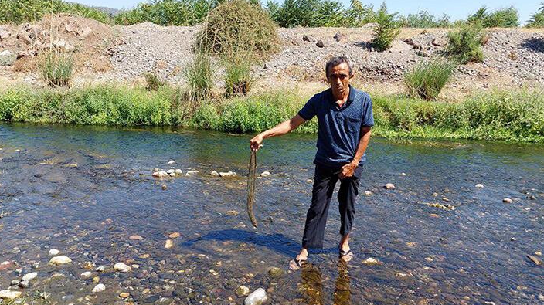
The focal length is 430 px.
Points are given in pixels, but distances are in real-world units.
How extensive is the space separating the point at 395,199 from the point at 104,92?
11.2m

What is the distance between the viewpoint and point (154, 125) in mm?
14670

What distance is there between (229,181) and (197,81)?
6.63 meters

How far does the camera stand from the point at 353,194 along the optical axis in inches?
187

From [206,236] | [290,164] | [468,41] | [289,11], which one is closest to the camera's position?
[206,236]

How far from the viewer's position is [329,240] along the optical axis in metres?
5.63

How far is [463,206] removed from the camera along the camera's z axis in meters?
7.21

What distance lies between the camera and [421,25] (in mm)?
32277

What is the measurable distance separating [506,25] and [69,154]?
95.6ft

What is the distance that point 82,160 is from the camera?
9.94 meters

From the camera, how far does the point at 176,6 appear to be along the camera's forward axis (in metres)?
29.9

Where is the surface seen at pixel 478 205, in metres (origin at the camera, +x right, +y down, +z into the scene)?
(3.49, 0.90, 7.25)

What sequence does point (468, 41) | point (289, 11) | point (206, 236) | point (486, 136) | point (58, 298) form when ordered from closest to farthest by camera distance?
1. point (58, 298)
2. point (206, 236)
3. point (486, 136)
4. point (468, 41)
5. point (289, 11)

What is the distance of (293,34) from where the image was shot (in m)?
24.9

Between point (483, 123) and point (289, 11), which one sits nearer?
point (483, 123)

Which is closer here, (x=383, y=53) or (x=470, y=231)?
(x=470, y=231)

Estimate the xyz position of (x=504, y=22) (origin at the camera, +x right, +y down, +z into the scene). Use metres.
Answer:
(15.13, -8.51, 28.03)

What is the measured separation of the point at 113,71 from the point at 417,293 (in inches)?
782

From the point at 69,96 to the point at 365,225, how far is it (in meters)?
12.4

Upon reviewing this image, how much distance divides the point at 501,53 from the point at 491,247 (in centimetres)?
1929

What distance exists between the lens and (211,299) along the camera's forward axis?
4185mm

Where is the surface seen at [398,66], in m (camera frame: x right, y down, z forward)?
(5.85, -3.97, 19.95)

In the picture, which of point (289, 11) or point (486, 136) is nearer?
point (486, 136)
